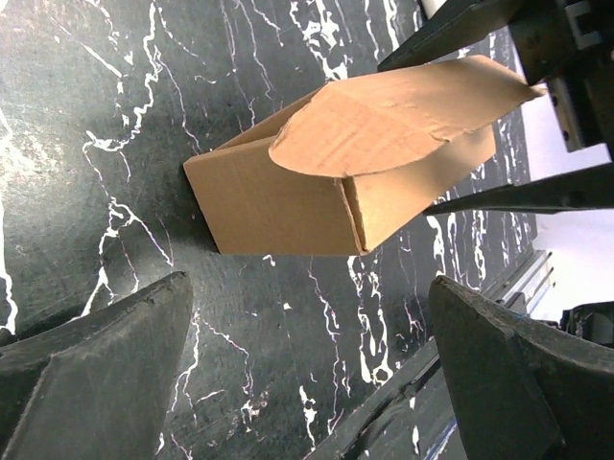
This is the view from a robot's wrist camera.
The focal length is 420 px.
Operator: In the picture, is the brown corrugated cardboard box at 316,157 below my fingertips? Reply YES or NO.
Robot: NO
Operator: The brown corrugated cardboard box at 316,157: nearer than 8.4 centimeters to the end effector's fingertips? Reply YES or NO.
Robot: YES
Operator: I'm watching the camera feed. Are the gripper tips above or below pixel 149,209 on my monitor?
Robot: below
